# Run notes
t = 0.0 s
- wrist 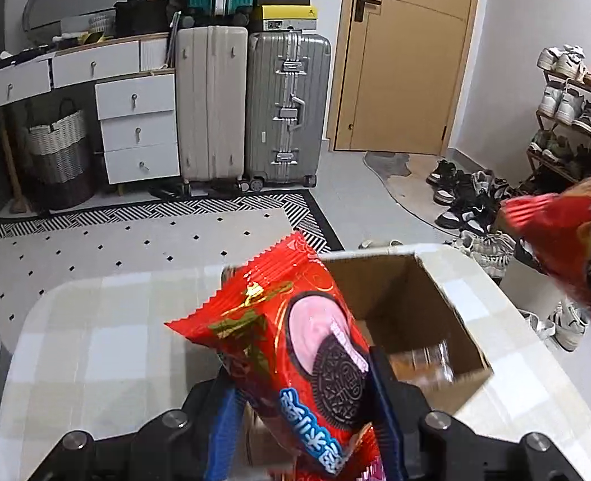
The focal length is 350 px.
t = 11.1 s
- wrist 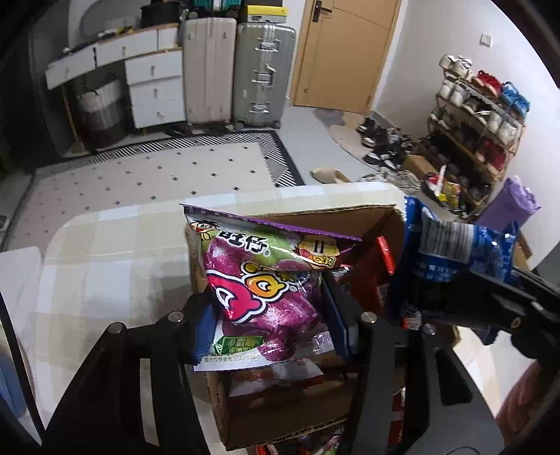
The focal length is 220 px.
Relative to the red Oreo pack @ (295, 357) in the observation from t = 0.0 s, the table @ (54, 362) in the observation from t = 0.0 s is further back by 0.24 metres.
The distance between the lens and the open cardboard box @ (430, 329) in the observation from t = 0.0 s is 0.34 metres.
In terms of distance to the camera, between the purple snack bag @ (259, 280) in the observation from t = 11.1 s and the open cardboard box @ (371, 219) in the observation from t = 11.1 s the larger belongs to the open cardboard box.
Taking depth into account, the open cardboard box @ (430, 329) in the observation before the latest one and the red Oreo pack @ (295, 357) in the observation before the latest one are 0.29 metres apart.
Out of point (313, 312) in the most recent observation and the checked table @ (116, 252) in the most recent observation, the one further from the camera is the checked table @ (116, 252) in the most recent observation.
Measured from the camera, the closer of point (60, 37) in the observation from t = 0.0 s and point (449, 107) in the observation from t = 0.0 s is point (60, 37) in the observation from t = 0.0 s.
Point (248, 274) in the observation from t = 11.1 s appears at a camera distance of 0.10 metres.
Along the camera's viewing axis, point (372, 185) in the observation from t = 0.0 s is 1.91 metres out.
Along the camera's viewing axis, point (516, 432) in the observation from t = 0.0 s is 0.30 metres out.
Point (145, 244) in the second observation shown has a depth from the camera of 0.25 metres.
